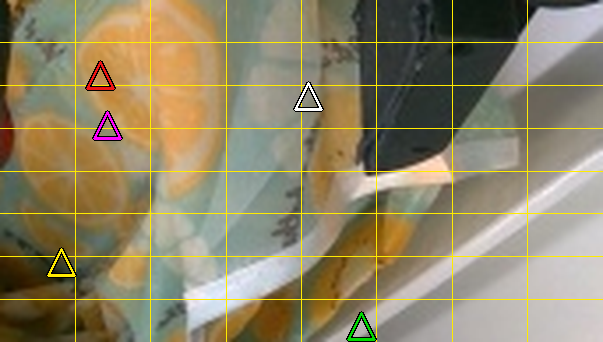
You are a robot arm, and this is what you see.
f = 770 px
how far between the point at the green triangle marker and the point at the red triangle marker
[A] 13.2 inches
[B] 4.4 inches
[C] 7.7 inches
B
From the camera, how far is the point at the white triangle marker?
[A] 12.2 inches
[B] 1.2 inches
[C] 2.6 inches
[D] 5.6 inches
D
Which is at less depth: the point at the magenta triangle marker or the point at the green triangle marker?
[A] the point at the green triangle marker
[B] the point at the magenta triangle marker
A
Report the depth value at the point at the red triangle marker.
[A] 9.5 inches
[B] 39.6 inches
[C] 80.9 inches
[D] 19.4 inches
A
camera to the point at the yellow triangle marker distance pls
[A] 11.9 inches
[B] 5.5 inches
A
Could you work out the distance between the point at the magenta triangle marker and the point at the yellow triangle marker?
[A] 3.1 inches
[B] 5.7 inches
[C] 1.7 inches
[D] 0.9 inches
A
